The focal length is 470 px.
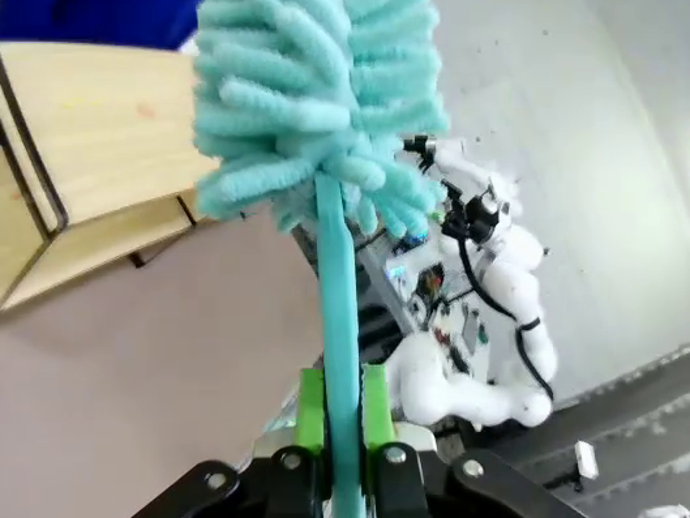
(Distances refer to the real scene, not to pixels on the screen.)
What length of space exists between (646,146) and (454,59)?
1638 millimetres

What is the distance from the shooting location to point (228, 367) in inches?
35.57

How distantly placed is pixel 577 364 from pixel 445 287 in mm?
1890

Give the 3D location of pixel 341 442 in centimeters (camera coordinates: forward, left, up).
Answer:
(12.5, 0.1, -5.1)

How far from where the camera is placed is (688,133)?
234.0cm

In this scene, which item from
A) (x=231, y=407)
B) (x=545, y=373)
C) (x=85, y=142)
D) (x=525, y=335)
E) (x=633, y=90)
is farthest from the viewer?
(x=633, y=90)

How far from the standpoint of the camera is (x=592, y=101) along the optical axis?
310.9cm

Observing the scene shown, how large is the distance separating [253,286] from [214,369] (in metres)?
0.277

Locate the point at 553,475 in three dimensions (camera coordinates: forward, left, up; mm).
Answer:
(3210, -1654, -1690)

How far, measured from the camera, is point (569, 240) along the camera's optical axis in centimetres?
354.9

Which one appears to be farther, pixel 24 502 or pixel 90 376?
pixel 90 376

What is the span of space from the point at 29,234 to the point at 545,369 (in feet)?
3.807

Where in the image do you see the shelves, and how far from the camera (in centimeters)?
(95, 105), 40.7 centimeters

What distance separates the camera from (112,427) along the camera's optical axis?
0.624 meters

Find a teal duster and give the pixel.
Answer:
(312, 80)

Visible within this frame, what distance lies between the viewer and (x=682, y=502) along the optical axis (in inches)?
86.47

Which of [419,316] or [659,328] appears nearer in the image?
[419,316]

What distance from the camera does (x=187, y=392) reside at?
30.89 inches

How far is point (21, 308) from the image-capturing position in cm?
57.3
